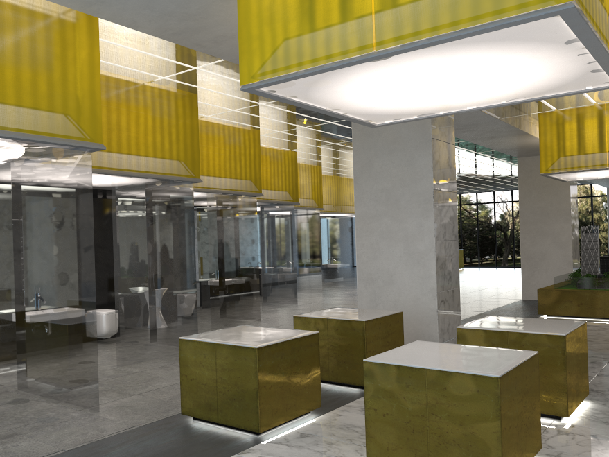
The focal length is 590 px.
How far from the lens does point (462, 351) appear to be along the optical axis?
7190mm

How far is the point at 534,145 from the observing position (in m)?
22.2

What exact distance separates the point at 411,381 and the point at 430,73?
3192mm

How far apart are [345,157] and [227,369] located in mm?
19553

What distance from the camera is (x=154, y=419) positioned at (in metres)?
7.94

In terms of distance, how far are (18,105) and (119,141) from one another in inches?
172

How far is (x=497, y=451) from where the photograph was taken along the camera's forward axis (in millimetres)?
5994

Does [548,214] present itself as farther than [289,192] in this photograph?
Yes

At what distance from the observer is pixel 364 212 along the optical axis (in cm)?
1326

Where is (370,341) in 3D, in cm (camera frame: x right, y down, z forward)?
(100, 181, 1002)

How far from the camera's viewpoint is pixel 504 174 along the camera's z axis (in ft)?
123

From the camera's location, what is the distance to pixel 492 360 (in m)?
6.70

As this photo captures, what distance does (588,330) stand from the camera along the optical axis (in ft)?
56.2

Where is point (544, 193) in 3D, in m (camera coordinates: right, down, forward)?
(8.50, -1.27, 24.97)

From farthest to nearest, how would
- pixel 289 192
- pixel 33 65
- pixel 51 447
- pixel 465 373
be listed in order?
1. pixel 289 192
2. pixel 33 65
3. pixel 51 447
4. pixel 465 373

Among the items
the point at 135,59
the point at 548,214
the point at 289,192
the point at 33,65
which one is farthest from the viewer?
the point at 548,214

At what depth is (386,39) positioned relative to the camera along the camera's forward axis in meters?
5.87

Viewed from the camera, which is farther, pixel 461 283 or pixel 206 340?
pixel 461 283

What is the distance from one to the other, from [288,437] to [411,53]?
181 inches

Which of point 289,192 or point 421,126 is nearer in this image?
point 421,126

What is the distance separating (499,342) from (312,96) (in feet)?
14.1

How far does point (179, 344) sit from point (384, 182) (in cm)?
658

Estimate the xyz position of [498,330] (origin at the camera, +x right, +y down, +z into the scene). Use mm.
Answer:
(2524, 1391, 8962)
